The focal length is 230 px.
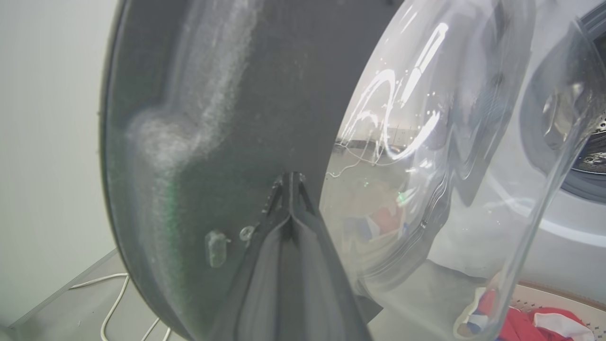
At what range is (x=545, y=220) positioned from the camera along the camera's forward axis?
414mm

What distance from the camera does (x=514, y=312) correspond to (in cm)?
43.3

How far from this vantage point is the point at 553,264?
43.5cm
